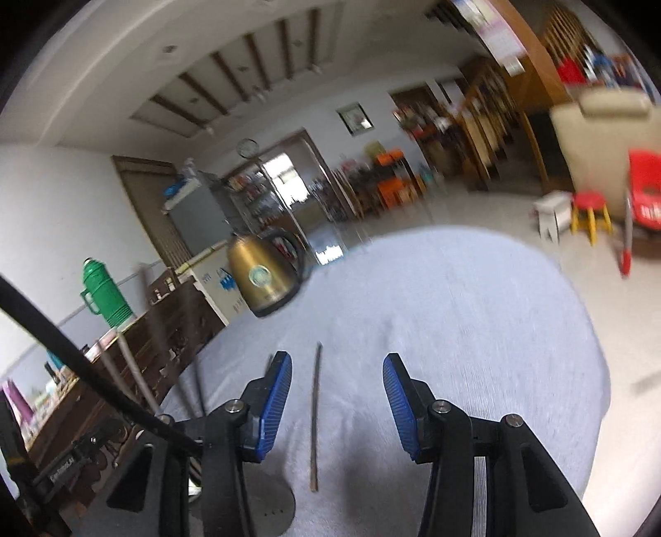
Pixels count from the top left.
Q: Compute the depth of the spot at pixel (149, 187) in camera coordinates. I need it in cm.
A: ~241.7 centimetres.
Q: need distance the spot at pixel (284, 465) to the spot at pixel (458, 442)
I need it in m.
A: ~0.232 metres.
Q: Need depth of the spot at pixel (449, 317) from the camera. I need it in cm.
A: ~29.7 centimetres.
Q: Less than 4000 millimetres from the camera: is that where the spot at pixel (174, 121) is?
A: Yes.
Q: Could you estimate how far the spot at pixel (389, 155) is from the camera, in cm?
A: ~357.4 centimetres.
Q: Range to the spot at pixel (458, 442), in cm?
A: ~5.8 centimetres.
